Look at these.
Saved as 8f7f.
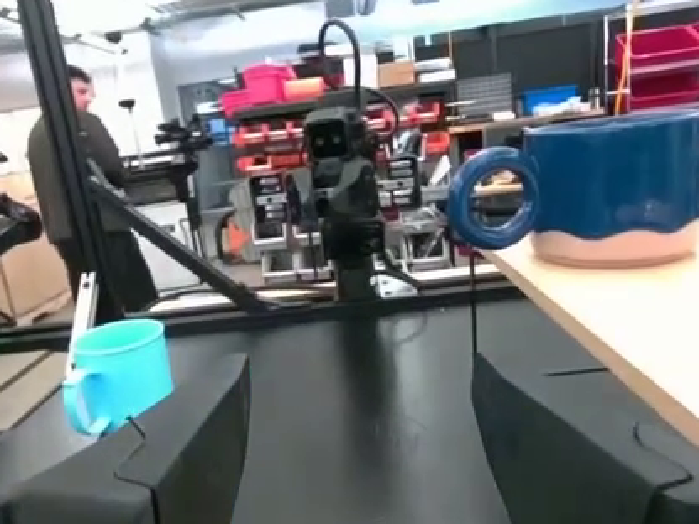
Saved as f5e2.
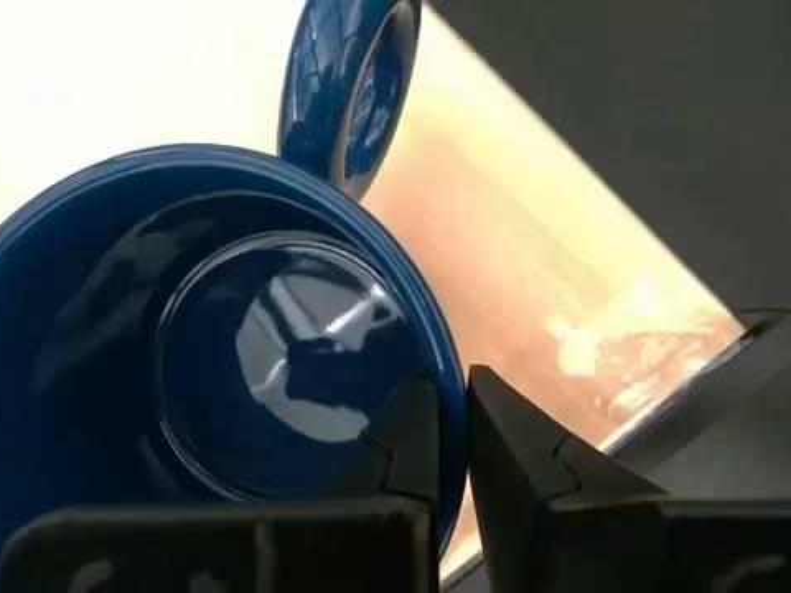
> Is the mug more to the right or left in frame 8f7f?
Right.
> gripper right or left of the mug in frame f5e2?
Right.
